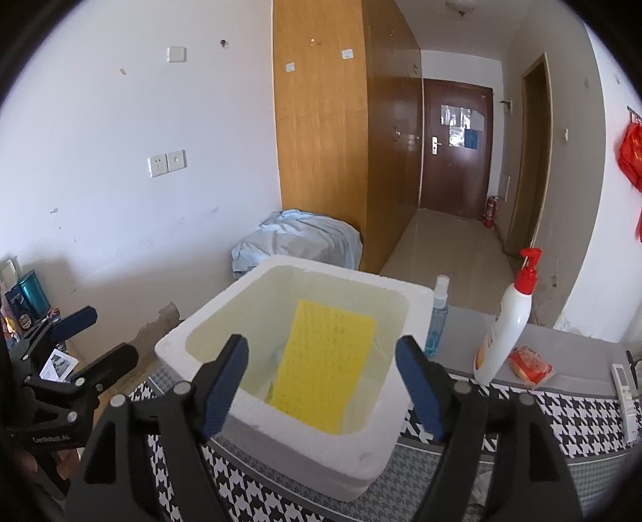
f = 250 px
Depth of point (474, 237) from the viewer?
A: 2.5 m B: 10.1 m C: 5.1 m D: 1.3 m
A

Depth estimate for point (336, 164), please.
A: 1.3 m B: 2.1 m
A

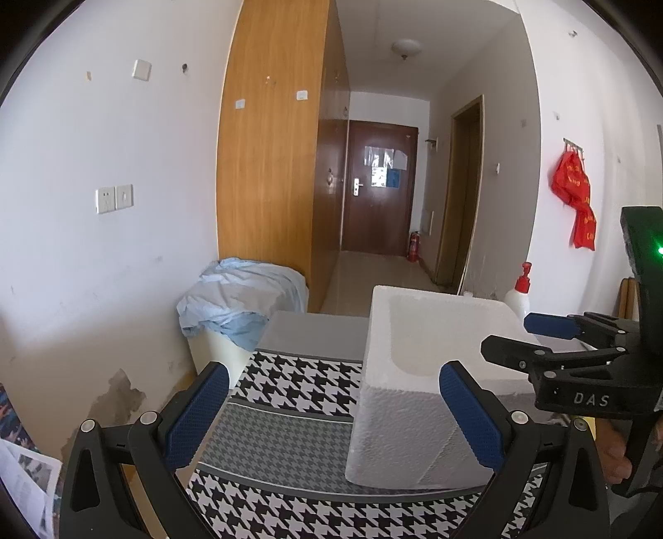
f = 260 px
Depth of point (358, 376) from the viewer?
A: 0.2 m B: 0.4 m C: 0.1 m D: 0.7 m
B

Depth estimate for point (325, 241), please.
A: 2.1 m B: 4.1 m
A

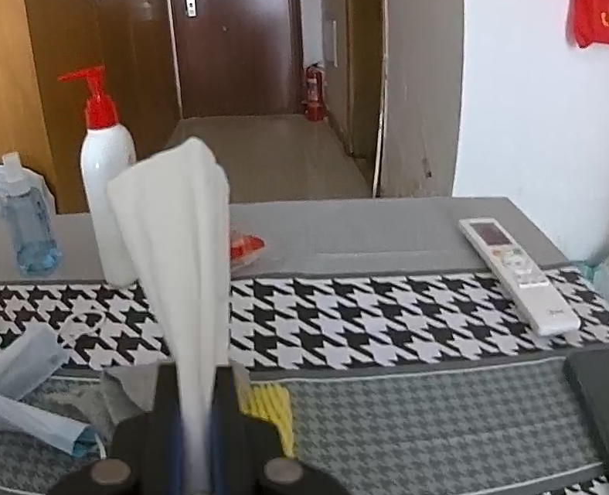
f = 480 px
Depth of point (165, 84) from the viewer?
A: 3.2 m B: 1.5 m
A

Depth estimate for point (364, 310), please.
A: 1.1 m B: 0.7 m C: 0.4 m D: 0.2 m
C

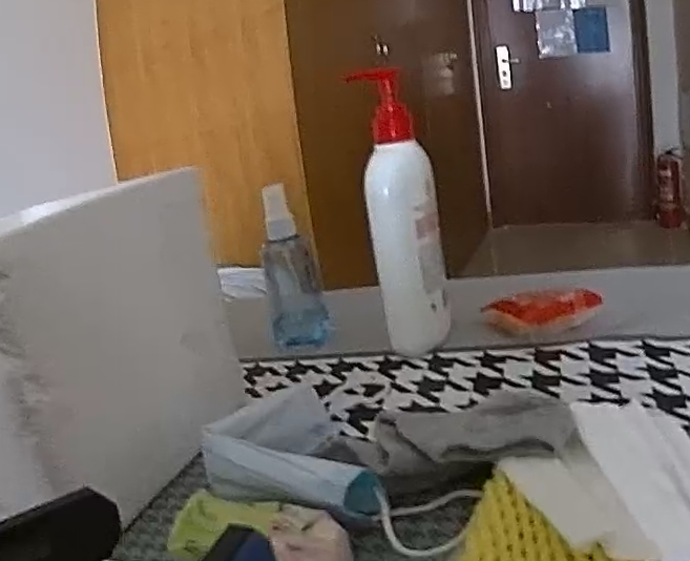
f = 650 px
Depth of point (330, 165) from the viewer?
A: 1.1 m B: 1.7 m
B

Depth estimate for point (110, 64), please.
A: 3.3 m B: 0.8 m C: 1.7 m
C

